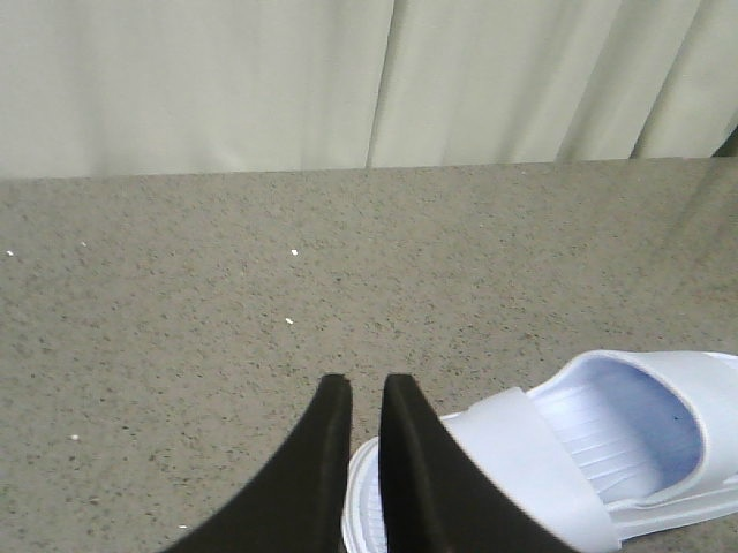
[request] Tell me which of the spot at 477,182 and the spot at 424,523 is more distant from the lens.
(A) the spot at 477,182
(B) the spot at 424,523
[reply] A
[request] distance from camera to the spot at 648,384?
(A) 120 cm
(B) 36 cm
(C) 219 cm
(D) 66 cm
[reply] B
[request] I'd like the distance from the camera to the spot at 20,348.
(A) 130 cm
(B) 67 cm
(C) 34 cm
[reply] C
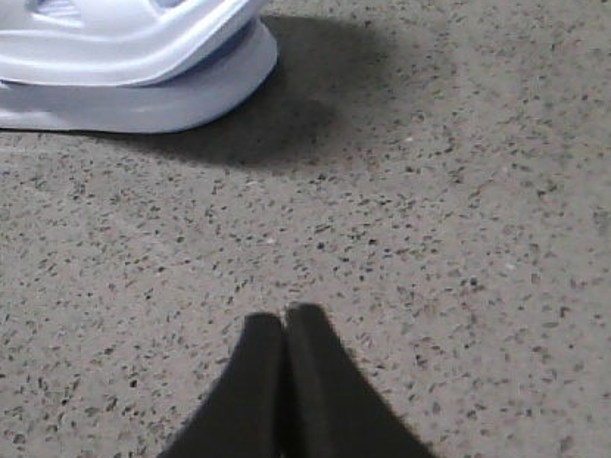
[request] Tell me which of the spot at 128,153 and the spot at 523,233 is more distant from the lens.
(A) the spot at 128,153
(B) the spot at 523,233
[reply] A
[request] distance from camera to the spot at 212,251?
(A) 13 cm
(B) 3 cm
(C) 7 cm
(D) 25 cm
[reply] D
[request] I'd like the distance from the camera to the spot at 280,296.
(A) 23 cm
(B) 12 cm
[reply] A
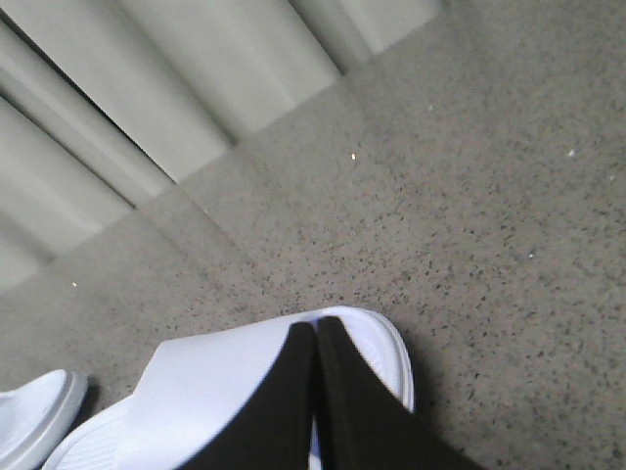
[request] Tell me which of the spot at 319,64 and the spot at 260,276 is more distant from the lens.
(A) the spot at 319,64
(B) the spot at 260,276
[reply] A
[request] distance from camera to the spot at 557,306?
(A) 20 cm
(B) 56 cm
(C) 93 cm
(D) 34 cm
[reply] A
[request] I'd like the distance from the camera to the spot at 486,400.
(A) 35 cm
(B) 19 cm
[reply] B
